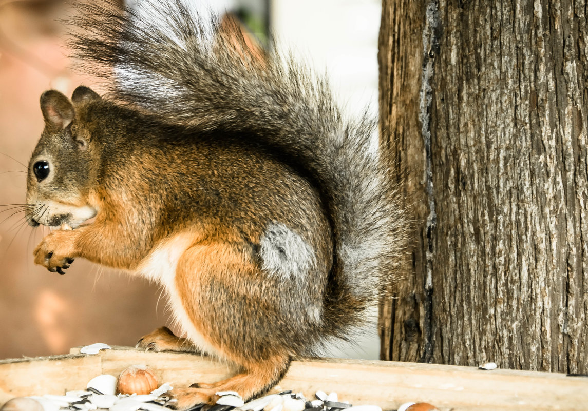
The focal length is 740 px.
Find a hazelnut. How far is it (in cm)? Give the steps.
Pixel: (137, 380)
Edge pixels: (118, 383), (156, 378)
Apparent span = √((156 - 118)² + (383 - 378)²) = 38 px
Real span ≈ 1.8 cm
Distance = focal length · real span / apparent span = 740 · 1.8 / 38 = 35.1 cm
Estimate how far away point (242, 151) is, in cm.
37.5
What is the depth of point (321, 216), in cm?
36.5
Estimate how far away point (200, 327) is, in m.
0.346
